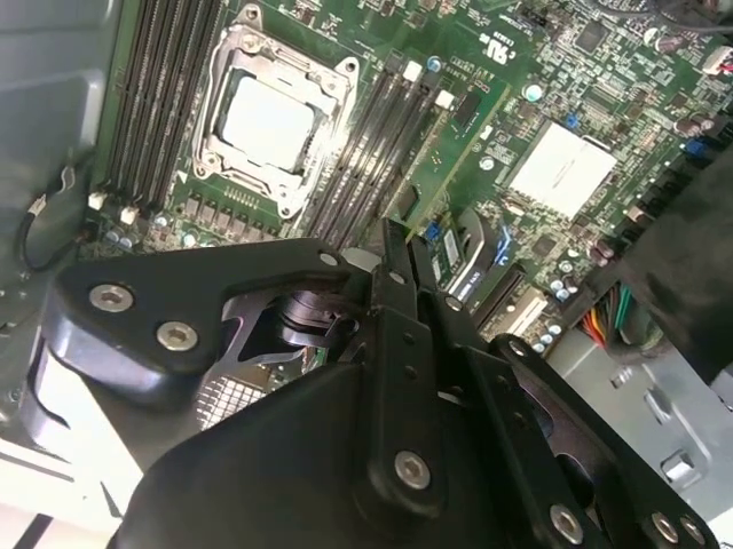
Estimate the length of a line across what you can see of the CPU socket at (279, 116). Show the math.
Physical size ~ 7.9 cm
Edge pixels: (209, 82), (340, 145)
Apparent size = sqrt((340 - 209)**2 + (145 - 82)**2) = 145 px
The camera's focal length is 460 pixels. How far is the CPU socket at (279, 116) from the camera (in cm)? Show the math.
Depth = focal length * physical size / apparent size = 460 * 7.9 / 145 = 25.1 cm
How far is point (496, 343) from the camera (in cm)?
12.4
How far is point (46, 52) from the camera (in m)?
0.200
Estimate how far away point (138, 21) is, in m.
0.233
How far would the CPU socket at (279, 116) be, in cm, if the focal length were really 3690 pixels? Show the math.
Depth = focal length * physical size / apparent size = 3690 * 7.9 / 145 = 201.0 cm
